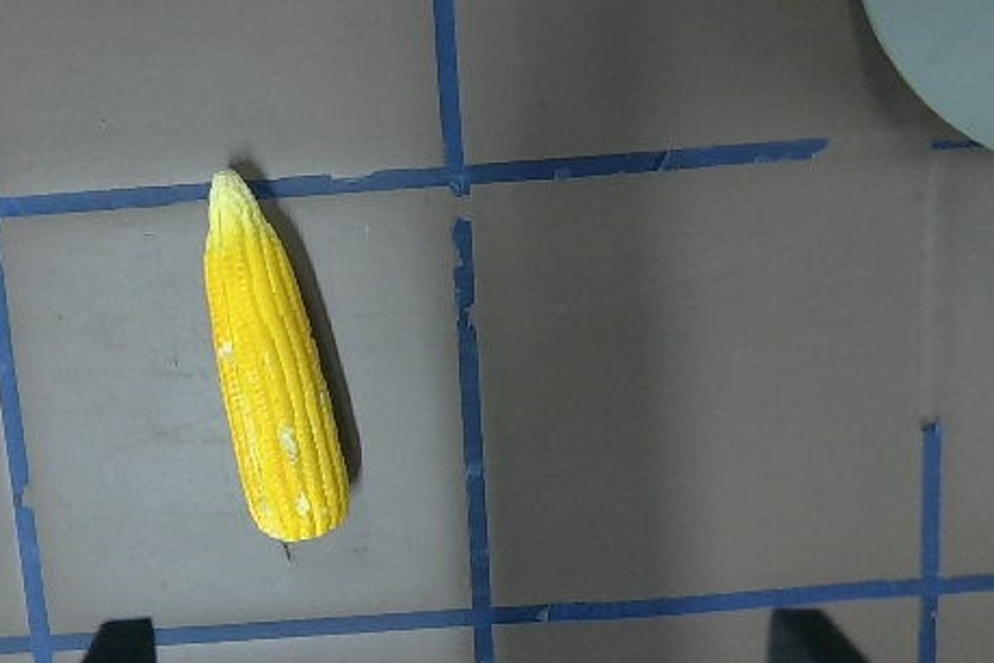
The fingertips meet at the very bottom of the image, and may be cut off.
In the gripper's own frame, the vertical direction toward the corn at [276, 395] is down.
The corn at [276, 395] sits 34 centimetres from the gripper's fingertips.
